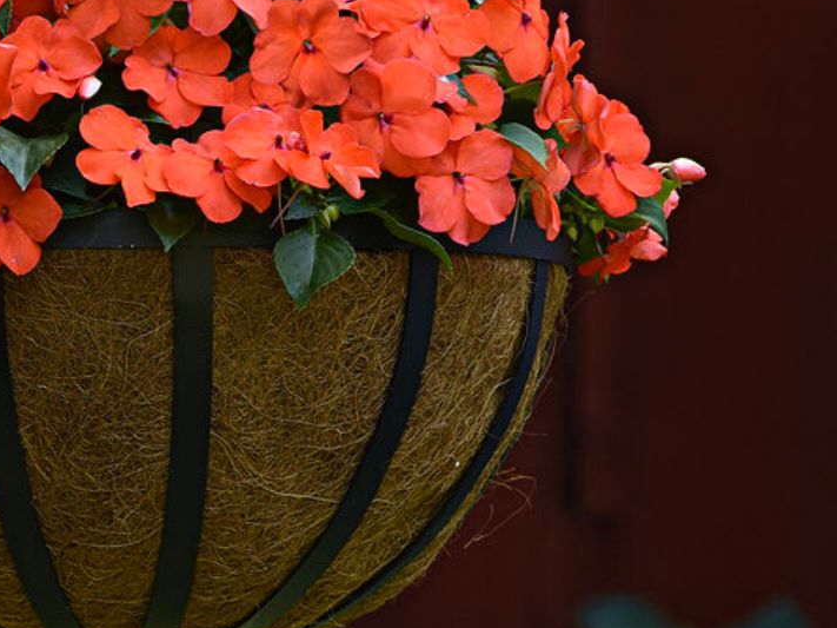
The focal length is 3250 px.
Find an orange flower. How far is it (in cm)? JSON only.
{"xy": [422, 21], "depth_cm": 130.3}
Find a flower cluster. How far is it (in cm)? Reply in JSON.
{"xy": [114, 40], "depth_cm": 128.4}
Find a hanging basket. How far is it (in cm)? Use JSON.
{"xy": [119, 431], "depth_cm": 128.1}
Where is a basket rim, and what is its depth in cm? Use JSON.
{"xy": [133, 237], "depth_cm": 125.3}
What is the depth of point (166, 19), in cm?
130.3
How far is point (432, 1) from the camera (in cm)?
131.8
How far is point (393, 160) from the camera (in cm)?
127.6
